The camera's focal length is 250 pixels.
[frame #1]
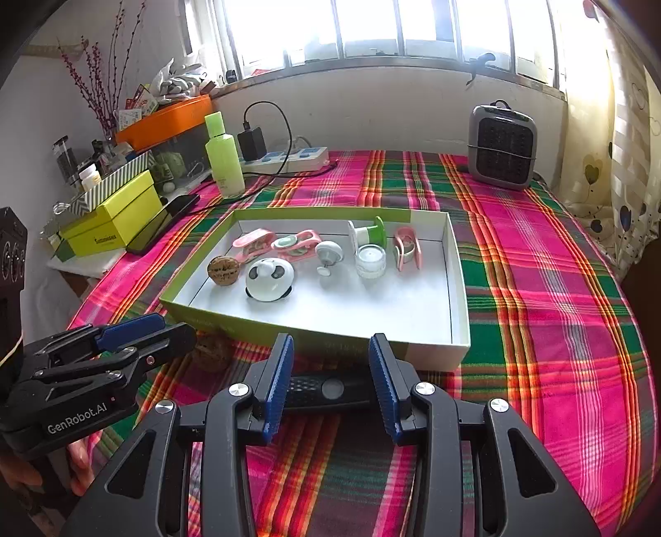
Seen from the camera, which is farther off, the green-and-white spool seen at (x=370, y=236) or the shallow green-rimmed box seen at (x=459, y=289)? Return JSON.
{"result": "green-and-white spool"}
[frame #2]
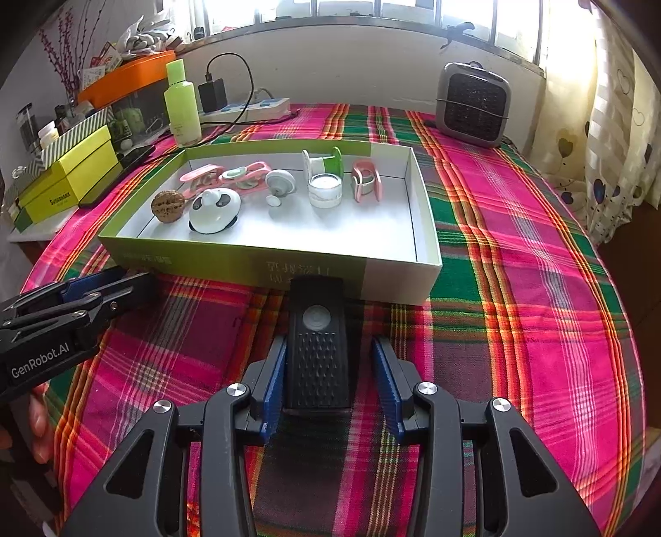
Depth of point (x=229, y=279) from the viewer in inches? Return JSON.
{"result_in": 5.9}
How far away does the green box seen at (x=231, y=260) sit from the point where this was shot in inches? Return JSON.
{"result_in": 5.2}
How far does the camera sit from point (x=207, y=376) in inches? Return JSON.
{"result_in": 4.6}
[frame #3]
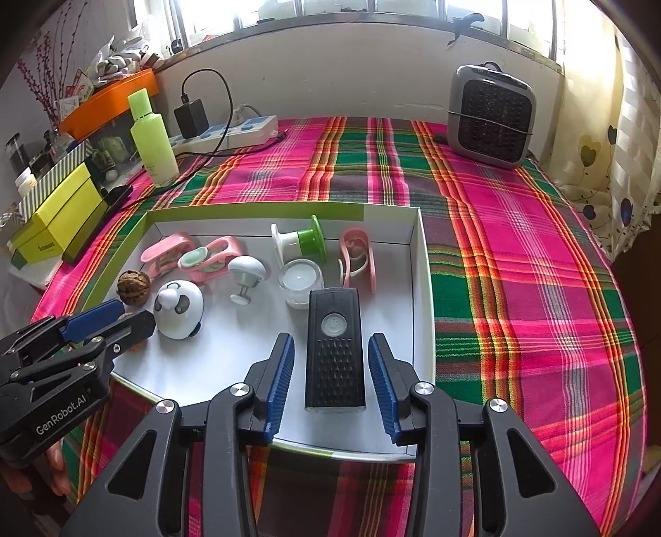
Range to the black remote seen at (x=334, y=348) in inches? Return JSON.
{"result_in": 4.7}
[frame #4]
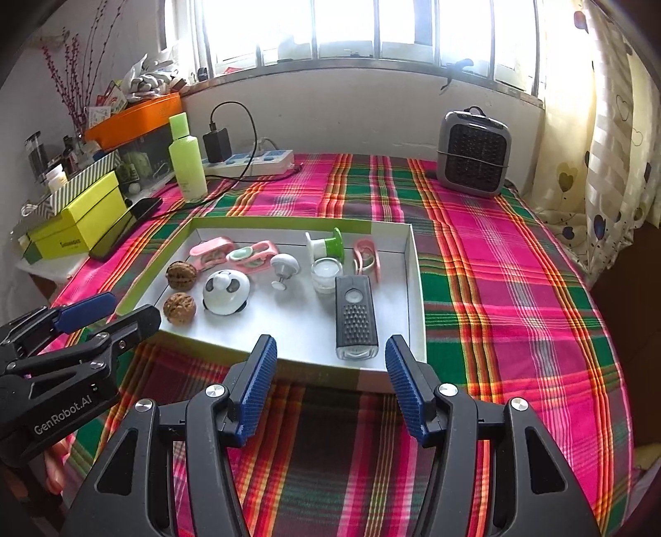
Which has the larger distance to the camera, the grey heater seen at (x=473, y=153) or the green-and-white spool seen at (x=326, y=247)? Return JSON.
{"result": "grey heater"}
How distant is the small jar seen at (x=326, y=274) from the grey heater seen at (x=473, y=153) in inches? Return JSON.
{"result_in": 12.0}
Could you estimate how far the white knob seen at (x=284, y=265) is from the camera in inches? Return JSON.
{"result_in": 8.6}
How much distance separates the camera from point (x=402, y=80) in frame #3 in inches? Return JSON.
{"result_in": 14.9}
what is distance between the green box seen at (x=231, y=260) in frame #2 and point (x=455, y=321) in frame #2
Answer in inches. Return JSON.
{"result_in": 5.2}
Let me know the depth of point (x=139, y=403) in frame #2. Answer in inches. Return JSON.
{"result_in": 4.0}
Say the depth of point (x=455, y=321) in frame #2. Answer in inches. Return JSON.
{"result_in": 5.3}
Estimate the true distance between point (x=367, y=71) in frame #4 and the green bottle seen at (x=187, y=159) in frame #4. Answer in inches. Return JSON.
{"result_in": 16.7}
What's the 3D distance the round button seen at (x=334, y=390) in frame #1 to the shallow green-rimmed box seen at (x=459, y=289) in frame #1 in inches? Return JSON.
{"result_in": 4.4}
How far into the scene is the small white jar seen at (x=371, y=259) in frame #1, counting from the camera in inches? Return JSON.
{"result_in": 8.4}
